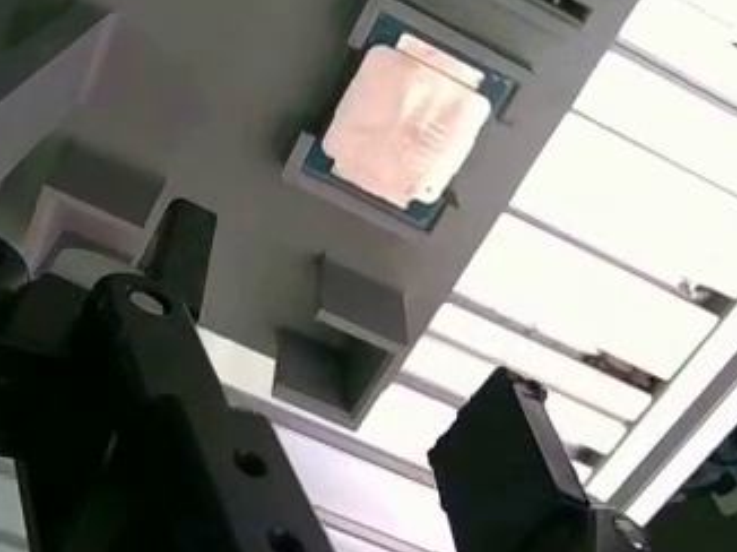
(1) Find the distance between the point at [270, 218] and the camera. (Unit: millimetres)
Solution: 313
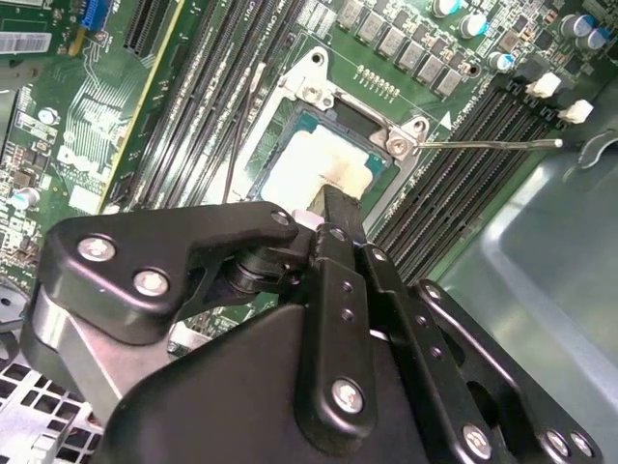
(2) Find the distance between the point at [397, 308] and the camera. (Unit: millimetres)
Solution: 96
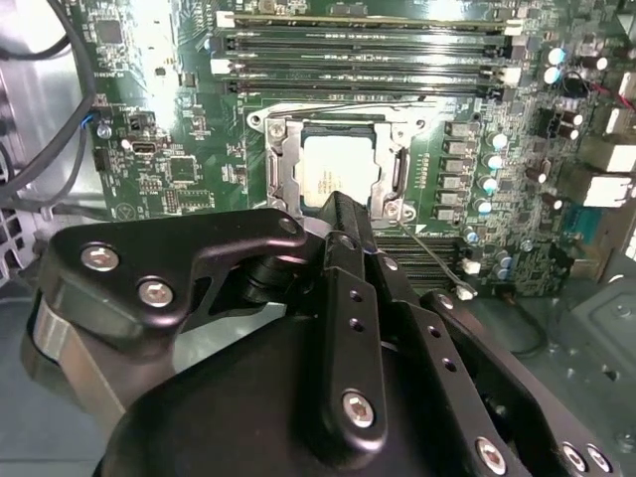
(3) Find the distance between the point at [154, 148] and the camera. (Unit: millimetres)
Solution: 222
